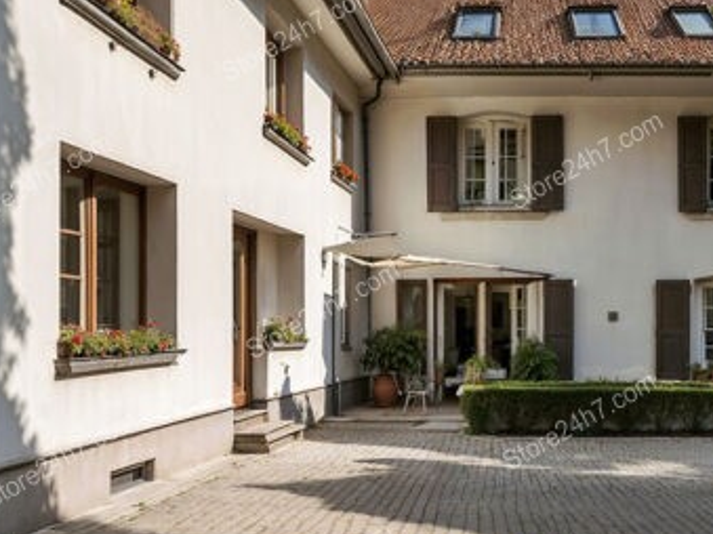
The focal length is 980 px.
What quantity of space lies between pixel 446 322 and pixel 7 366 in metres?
12.4

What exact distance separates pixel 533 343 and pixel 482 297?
4.64 ft

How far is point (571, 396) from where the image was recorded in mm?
14269

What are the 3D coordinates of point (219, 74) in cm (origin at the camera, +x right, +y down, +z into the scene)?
(-152, -217, 1110)

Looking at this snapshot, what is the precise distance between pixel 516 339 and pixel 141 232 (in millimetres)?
10214

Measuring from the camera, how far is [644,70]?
17.3 meters

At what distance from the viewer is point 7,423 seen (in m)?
6.85

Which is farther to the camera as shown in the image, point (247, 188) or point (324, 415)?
point (324, 415)

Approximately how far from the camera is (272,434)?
39.5 ft

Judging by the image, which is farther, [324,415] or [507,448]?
[324,415]

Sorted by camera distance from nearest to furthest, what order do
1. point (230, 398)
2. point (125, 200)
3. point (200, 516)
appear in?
1. point (200, 516)
2. point (125, 200)
3. point (230, 398)

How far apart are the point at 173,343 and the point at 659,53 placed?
1178 cm

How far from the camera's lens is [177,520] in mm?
7833

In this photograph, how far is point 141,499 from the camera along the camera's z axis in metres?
8.53

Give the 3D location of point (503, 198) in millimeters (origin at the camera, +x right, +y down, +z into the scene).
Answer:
(2836, -1313, 18582)

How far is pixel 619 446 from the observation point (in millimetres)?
13042

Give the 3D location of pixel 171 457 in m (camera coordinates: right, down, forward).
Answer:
(-1.78, 1.85, 9.73)

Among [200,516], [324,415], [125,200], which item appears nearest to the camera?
[200,516]

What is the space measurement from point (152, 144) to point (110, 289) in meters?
1.43

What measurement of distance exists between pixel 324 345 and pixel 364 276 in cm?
328

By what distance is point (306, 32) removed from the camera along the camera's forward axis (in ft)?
47.2

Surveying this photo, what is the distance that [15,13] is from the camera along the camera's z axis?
7.05 metres

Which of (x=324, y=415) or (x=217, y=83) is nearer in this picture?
(x=217, y=83)
